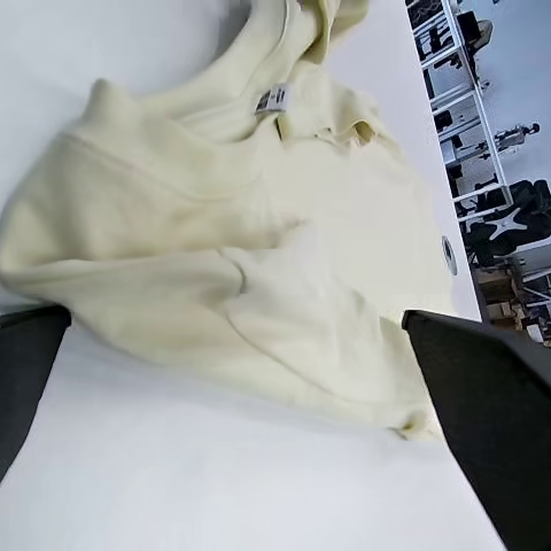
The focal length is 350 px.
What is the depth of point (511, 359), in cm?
6.0
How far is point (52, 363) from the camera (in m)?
0.095
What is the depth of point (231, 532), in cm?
12.7
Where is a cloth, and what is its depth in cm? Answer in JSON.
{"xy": [123, 230], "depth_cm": 11.1}
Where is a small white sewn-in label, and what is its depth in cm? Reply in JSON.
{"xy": [274, 100], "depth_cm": 18.7}
